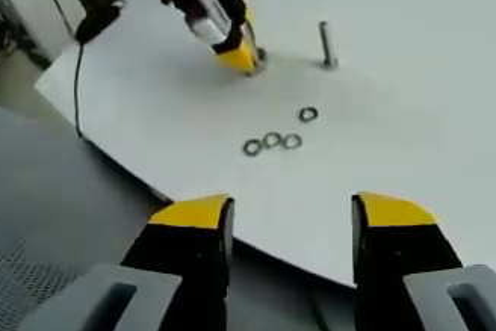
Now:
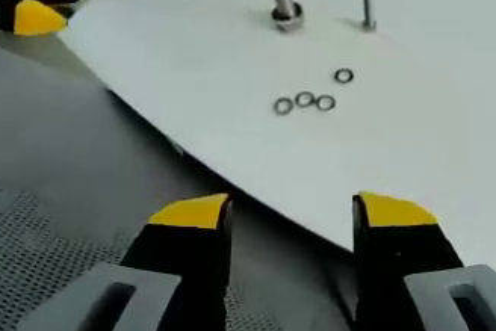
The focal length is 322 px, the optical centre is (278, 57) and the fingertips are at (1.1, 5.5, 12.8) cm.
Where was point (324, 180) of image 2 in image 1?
[299, 215]
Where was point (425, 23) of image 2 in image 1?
[386, 54]
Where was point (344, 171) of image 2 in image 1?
[320, 205]
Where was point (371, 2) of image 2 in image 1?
[330, 41]
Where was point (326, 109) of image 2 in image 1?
[293, 147]
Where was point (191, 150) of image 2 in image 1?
[170, 196]
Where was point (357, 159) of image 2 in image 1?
[331, 191]
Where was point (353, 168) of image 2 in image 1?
[328, 200]
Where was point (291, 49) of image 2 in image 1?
[256, 92]
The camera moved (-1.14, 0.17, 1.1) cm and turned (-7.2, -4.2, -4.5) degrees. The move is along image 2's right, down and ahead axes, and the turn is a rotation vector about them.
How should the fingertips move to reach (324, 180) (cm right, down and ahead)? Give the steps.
In image 1: (299, 215)
Lens distortion: too large to triangulate
Estimated depth ~ 24.3 cm
Right of the camera ~ 3.6 cm
Down from the camera ~ 9.9 cm
From the fingertips = (right, down, depth) - fingertips = (3.6, 9.9, 24.3) - (1.1, 5.5, 12.8) = (2.5, 4.4, 11.5) cm
Is that point where the fingertips would close? no
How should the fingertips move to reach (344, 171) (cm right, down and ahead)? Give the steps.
In image 1: (320, 205)
Lens distortion: too large to triangulate
Estimated depth ~ 24.4 cm
Right of the camera ~ 5.2 cm
Down from the camera ~ 9.2 cm
From the fingertips = (right, down, depth) - fingertips = (5.2, 9.2, 24.4) - (1.1, 5.5, 12.8) = (4.1, 3.7, 11.6) cm
Is that point where the fingertips would close? no
